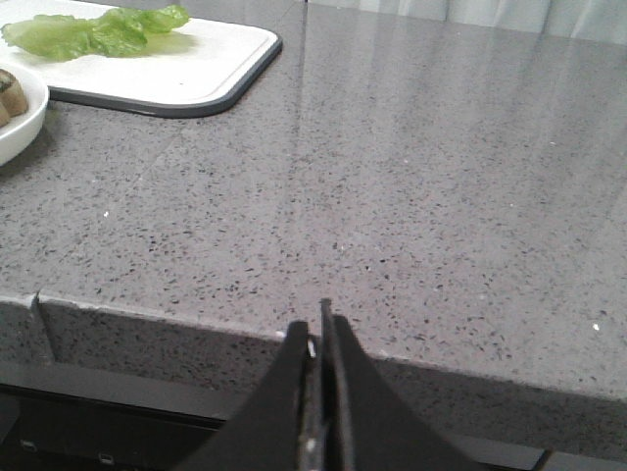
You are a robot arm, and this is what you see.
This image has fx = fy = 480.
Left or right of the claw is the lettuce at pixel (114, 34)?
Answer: Looks like left.
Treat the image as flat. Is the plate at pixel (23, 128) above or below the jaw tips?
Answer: In the image, the plate at pixel (23, 128) is above the jaw tips.
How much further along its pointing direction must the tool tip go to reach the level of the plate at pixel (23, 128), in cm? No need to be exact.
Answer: 16 cm along the approach axis.
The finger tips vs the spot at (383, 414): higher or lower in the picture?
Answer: In the picture, the finger tips appear higher than the spot at (383, 414).
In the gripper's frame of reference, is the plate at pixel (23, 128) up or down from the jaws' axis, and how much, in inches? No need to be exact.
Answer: It's 1 in up in the gripper's frame.
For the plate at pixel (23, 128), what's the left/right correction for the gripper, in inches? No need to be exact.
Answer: It comes to 6 in to the left.
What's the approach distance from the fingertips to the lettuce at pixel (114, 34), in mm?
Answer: It's 341 mm.
